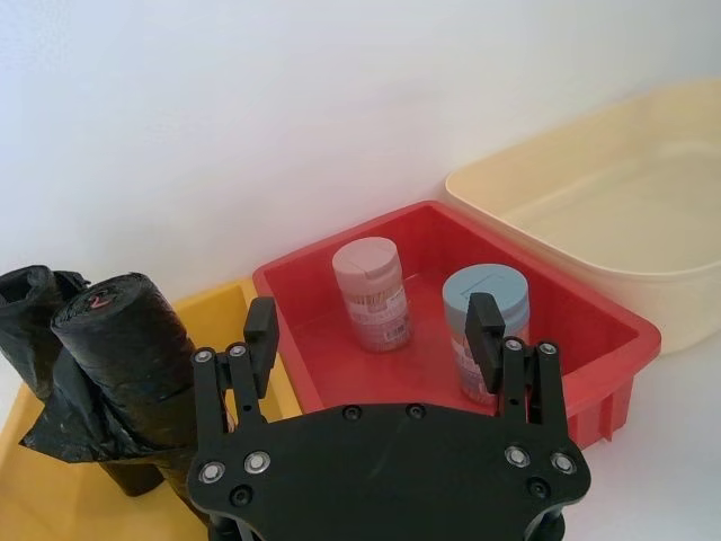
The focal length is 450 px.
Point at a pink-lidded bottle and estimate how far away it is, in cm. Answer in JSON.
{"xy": [366, 265], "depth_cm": 33.2}
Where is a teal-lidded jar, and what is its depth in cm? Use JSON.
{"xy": [499, 281], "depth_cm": 27.4}
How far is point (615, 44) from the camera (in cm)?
49.1
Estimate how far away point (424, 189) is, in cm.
45.6
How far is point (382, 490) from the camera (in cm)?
9.5
